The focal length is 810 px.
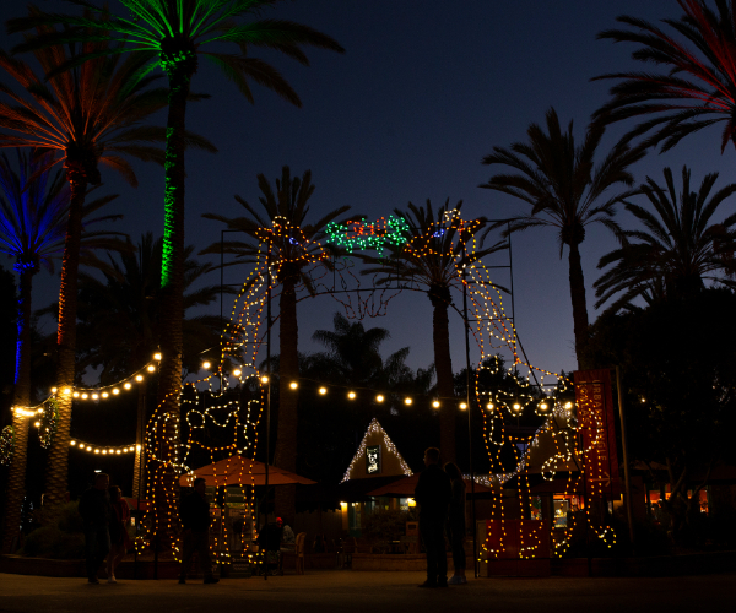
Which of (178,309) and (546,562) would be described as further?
(178,309)

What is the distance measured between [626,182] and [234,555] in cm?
1572

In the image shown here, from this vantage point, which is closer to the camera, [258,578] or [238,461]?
[258,578]

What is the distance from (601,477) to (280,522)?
656cm

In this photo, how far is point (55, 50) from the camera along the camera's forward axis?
20891 mm

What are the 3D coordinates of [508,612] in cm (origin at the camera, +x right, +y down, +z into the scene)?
(121, 264, 699)

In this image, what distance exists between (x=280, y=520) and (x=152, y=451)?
2.93 m

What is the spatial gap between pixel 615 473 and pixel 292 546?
7.42 metres

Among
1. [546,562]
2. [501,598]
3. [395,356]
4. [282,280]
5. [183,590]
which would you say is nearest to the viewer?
[501,598]

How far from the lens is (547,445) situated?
32.9 m

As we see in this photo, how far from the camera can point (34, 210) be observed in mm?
24828

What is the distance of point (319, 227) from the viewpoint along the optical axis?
26234mm

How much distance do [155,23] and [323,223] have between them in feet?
32.2

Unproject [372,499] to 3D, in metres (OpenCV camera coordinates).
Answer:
(0.19, 8.39, 35.19)

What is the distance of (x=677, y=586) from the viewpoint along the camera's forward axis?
10.1 m

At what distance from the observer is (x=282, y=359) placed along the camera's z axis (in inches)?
984

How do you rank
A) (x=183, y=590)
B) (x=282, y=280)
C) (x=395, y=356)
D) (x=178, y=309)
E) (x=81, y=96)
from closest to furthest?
(x=183, y=590) → (x=178, y=309) → (x=81, y=96) → (x=282, y=280) → (x=395, y=356)

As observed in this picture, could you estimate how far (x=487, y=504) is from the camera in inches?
1383

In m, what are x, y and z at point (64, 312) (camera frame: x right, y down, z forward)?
(-7.71, 0.14, 20.56)

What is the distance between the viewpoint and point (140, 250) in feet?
105

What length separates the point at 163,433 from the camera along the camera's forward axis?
15.6m

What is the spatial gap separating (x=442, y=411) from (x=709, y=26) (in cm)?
1316
